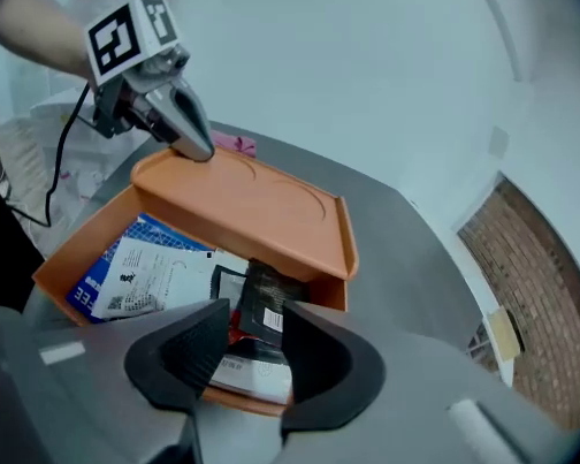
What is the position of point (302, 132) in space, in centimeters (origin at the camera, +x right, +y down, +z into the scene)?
(5.7, -38.5, 62.8)

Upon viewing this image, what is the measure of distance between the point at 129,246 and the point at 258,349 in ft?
0.514

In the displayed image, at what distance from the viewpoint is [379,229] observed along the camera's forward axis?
18.06 inches

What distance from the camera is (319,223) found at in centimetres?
20.1

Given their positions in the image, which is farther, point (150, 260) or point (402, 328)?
point (402, 328)

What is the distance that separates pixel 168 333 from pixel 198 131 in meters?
0.204

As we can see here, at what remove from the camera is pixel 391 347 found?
22.2 centimetres

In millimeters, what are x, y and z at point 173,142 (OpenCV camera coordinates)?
(-129, -101, 153)

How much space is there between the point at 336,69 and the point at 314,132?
25.1 centimetres

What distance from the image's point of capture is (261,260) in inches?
7.11

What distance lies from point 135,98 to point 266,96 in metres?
0.526

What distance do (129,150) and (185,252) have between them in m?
0.282

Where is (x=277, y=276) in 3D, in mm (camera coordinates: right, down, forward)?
(-12, 47, 182)

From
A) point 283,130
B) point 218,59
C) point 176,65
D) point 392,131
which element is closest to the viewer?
point 176,65

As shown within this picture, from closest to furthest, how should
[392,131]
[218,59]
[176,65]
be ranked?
[176,65]
[218,59]
[392,131]

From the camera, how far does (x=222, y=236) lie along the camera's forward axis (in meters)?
0.166

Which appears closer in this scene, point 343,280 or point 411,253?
point 343,280

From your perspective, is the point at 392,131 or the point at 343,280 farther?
the point at 392,131

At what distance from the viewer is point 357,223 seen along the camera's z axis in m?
0.418

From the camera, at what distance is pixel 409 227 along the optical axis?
0.606 meters

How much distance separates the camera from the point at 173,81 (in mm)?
131

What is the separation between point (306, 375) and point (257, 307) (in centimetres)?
8.0

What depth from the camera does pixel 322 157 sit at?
0.709 m
